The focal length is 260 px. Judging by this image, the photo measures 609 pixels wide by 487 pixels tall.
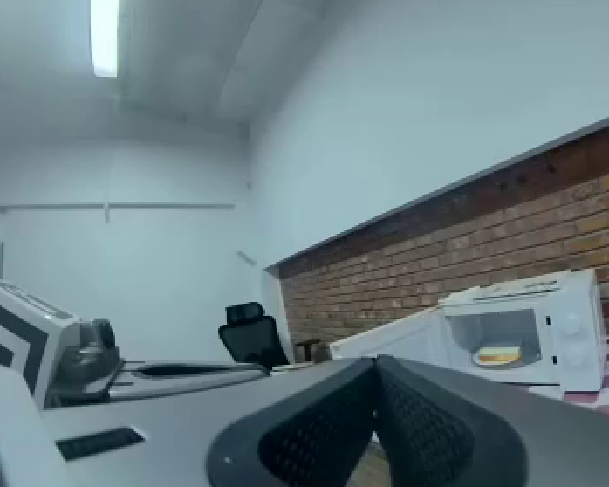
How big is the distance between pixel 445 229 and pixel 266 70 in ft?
7.371

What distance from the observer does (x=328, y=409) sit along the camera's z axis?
81 millimetres

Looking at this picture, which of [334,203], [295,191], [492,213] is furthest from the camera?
[295,191]

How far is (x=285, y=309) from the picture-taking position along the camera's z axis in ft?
8.916

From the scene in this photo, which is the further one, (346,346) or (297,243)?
(297,243)

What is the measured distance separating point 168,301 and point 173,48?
2.162 meters

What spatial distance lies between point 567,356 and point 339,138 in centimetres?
148.2

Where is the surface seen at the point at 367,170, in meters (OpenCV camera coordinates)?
(0.309, -0.377, 1.290)

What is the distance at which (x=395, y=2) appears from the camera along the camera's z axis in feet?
3.306

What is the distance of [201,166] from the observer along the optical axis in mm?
2822

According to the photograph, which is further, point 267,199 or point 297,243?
point 267,199

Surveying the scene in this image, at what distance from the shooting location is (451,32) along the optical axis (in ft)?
2.532

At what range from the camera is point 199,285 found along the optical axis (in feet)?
8.407

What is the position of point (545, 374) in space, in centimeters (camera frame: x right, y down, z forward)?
(56.0, 34.4, 43.5)

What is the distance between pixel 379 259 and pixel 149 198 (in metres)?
2.276

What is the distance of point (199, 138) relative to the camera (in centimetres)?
286.9

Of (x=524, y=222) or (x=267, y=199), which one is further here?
(x=267, y=199)

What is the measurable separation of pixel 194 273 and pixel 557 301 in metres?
2.694

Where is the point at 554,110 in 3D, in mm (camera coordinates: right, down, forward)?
(725, -411, 503)

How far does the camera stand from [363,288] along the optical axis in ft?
5.241

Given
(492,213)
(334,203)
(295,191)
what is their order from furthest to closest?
(295,191) → (334,203) → (492,213)

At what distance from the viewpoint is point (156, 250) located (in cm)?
246.4

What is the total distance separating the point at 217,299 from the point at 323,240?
1.427 metres
